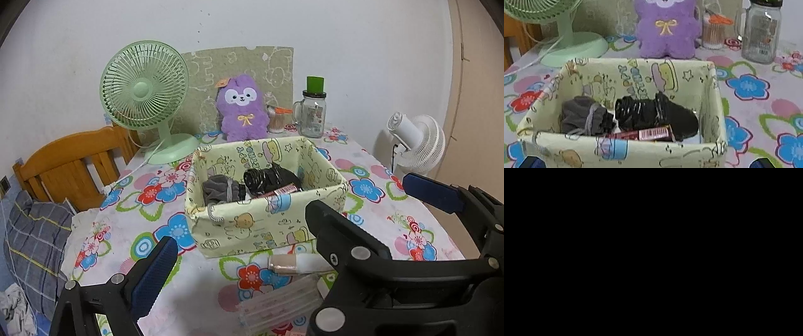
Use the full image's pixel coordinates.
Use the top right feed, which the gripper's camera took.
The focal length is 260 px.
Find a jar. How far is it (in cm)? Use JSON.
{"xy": [763, 27], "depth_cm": 48.3}
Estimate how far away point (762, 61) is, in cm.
51.9
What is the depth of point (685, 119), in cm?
32.4
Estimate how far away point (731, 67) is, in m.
0.515
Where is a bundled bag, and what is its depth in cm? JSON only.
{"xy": [653, 113], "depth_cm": 30.6}
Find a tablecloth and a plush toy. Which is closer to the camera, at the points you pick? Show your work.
Tablecloth: pixel (788, 120), depth ≈ 36.4 cm
Plush toy: pixel (668, 15), depth ≈ 52.5 cm
Depths: 36.4 < 52.5
Closer to the camera: tablecloth
